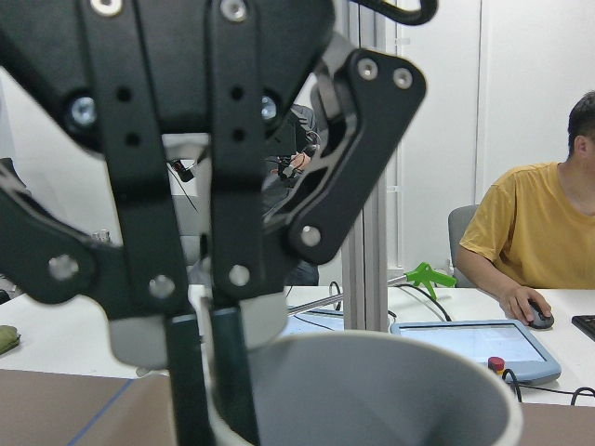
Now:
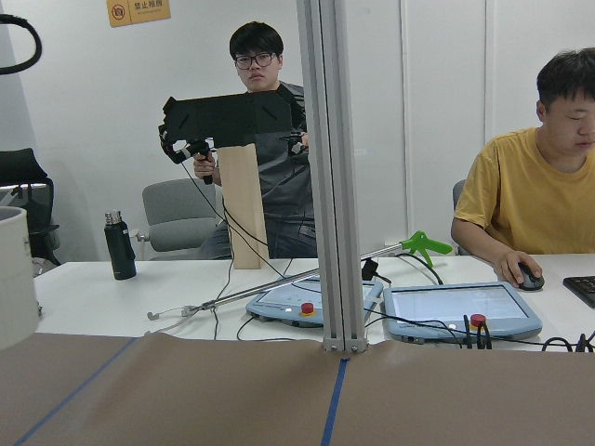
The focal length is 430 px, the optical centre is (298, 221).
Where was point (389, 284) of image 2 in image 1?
[394, 319]
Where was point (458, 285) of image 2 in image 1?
[469, 322]
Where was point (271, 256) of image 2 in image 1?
hidden
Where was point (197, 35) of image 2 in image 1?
hidden
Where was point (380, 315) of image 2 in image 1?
hidden
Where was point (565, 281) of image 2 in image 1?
[574, 319]
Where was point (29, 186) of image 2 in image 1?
hidden
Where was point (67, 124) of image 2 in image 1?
[49, 133]
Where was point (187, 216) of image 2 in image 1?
hidden
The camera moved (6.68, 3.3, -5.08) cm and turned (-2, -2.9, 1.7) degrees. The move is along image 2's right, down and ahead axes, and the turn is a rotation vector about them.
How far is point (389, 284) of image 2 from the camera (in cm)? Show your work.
In image 1: (394, 319)
Lens distortion: small
Corrected for the turn = (394, 319) rotated by (2, 2.9, -1.7) degrees = (419, 301)
Parallax in x = 419 − 389 = 30 px
Pixels from centre = 419 − 298 = 121 px
Depth = (focal length × move right − pixels from centre × move ahead) ÷ parallax = (430 × 6.68 − 121 × (-5.08)) ÷ 30 = (2872.4 − (-614.68)) ÷ 30 = 3487.08 ÷ 30 = 116.2 cm
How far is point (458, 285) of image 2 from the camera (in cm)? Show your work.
In image 1: (469, 322)
Lens distortion: small
Corrected for the turn = (469, 322) rotated by (2, 2.9, -1.7) degrees = (496, 303)
Parallax in x = 496 − 458 = 38 px
Pixels from centre = 496 − 298 = 198 px
Depth = (focal length × move right − pixels from centre × move ahead) ÷ parallax = (430 × 6.68 − 198 × (-5.08)) ÷ 38 = (2872.4 − (-1005.84)) ÷ 38 = 3878.24 ÷ 38 = 102.1 cm
